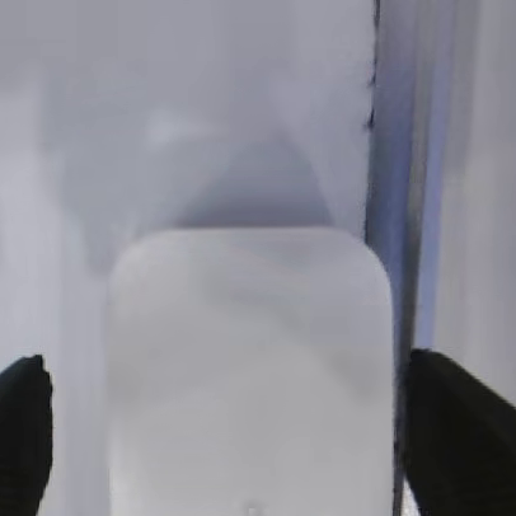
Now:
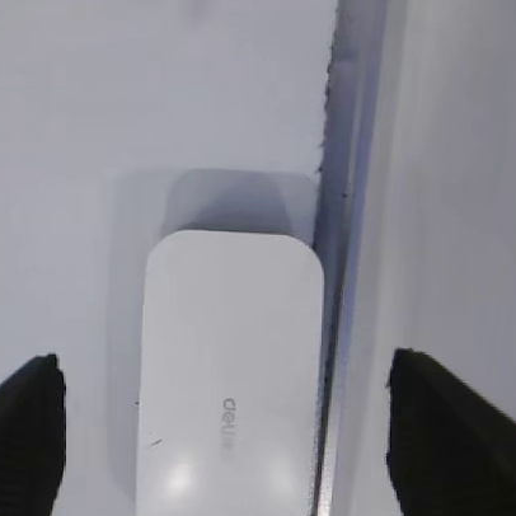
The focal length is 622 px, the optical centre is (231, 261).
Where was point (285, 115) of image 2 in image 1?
[309, 45]
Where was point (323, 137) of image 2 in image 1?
[373, 72]
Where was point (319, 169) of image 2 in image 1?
[369, 124]
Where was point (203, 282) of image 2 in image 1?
[204, 311]
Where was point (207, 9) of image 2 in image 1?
out of view
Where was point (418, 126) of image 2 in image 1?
[510, 49]
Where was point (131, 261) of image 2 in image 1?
[97, 285]
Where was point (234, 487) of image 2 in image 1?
out of view
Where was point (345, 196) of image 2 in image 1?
[409, 162]
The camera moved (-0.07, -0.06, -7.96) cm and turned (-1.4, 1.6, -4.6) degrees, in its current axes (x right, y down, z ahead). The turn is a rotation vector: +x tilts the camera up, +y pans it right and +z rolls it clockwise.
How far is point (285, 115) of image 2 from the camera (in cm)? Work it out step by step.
In image 1: (309, 45)
Lens distortion: small
Without the rotation = (309, 45) rotated by (1.4, -1.6, 4.6) degrees = (310, 35)
Disparity in y = 35 - 115 = -80 px
Pixels from centre = 35 - 261 = -226 px
Depth = (focal length × move down - pixels from centre × move ahead) / disparity = (622 × (-0.06) - (-226) × (-7.96)) / (-80) = (-37.32 - 1798.96) / (-80) = -1836.28 / (-80) = 23.0 cm
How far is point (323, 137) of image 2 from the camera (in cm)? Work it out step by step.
In image 1: (373, 72)
Lens distortion: small
Without the rotation = (373, 72) rotated by (1.4, -1.6, 4.6) degrees = (371, 68)
Disparity in y = 68 - 137 = -69 px
Pixels from centre = 68 - 261 = -193 px
Depth = (focal length × move down - pixels from centre × move ahead) / disparity = (622 × (-0.06) - (-193) × (-7.96)) / (-69) = (-37.32 - 1536.28) / (-69) = -1573.6 / (-69) = 22.8 cm
